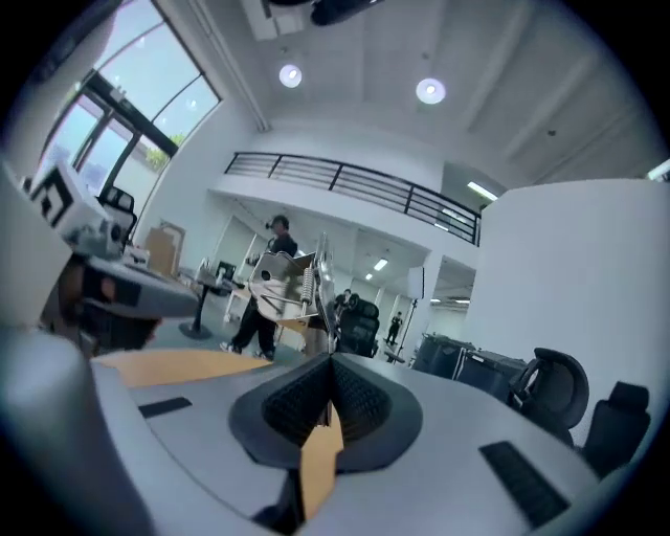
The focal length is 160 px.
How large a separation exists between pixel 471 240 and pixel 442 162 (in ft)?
6.624

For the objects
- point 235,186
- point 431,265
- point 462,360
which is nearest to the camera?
point 462,360

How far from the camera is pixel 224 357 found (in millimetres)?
485

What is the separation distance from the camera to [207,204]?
3.351 meters

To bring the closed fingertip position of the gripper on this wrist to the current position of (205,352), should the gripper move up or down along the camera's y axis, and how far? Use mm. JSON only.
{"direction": "down", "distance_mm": 234}

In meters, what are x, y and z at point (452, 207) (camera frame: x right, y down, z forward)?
(2.602, -1.431, 2.814)

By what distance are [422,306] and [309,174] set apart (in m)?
3.436

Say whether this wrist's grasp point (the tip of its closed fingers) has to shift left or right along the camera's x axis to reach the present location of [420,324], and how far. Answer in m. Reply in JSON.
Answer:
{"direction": "right", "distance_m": 1.447}

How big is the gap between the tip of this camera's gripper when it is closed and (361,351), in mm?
1739

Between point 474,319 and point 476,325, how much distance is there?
0.389 ft

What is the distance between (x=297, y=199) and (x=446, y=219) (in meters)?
3.088

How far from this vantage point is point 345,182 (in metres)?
3.009

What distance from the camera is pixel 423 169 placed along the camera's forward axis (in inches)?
118.06

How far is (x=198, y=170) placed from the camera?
2704 millimetres

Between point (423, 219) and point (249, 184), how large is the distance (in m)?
3.797

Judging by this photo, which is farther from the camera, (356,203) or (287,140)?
(287,140)

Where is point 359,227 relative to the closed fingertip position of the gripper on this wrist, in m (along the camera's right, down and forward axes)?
(0.507, -0.906, 2.741)

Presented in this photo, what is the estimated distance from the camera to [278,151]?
3.296 meters

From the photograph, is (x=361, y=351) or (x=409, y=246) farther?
(x=409, y=246)

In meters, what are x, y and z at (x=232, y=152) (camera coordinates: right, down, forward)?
(-2.707, -3.306, 3.269)

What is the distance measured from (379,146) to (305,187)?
7.075 ft

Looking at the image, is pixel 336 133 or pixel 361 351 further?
pixel 336 133

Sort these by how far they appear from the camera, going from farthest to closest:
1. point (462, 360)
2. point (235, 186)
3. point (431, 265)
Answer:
point (235, 186)
point (431, 265)
point (462, 360)

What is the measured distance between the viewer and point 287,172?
124.69 inches

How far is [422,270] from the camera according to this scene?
6.082ft

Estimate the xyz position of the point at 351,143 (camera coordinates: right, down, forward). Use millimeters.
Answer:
(447, -3122, 3178)

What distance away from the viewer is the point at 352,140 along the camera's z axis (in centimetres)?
318.2
